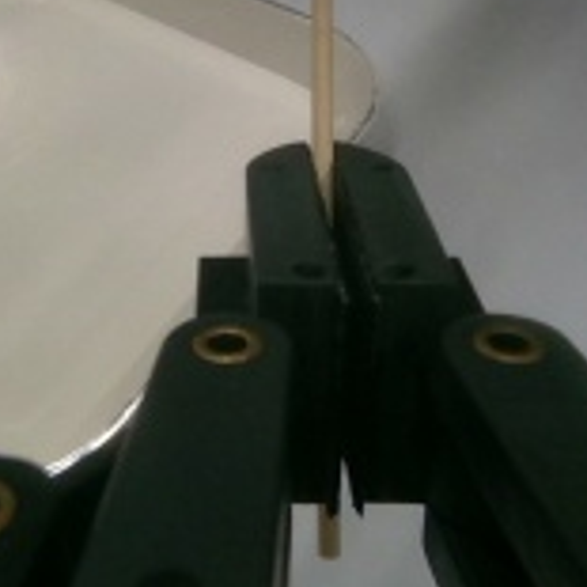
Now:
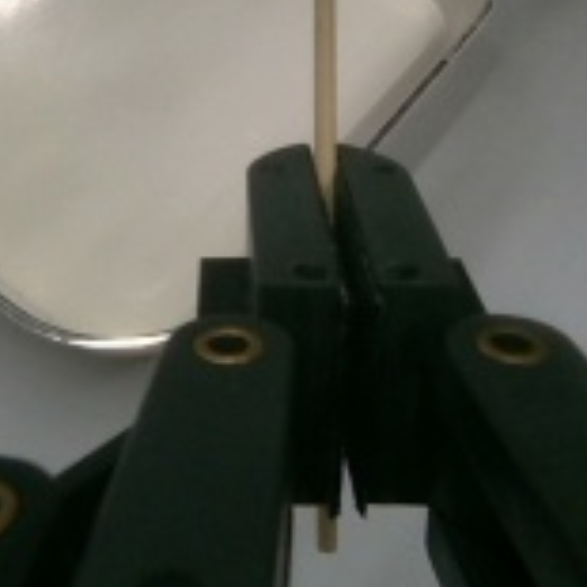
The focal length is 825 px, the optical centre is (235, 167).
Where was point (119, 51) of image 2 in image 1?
[9, 162]
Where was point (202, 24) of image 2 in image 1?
[95, 132]
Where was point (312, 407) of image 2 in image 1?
on the gripper
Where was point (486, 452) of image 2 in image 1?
on the gripper
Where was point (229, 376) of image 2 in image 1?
on the gripper
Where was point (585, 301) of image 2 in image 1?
hidden
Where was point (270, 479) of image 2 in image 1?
on the gripper
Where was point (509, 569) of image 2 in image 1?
on the gripper
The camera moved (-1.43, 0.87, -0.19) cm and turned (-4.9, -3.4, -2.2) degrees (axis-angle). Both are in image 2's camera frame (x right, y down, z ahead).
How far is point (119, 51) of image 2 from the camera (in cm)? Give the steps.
Match in image 1: (9, 162)
Lens distortion: small
Without the rotation = (9, 162) rotated by (4.9, 3.4, 2.2) degrees = (62, 84)
Shift in x = 62 - 119 = -57 px
Pixels from centre = 62 - 235 = -173 px
Depth = (focal length * move right - pixels from centre * move ahead) / shift = (825 * (-1.43) - (-173) * (-0.19)) / (-57) = (-1179.75 - 32.87) / (-57) = -1212.62 / (-57) = 21.3 cm
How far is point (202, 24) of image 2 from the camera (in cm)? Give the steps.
Match in image 1: (95, 132)
Lens distortion: small
Without the rotation = (95, 132) rotated by (4.9, 3.4, 2.2) degrees = (147, 57)
Shift in x = 147 - 202 = -55 px
Pixels from centre = 147 - 235 = -88 px
Depth = (focal length * move right - pixels from centre * move ahead) / shift = (825 * (-1.43) - (-88) * (-0.19)) / (-55) = (-1179.75 - 16.72) / (-55) = -1196.47 / (-55) = 21.8 cm
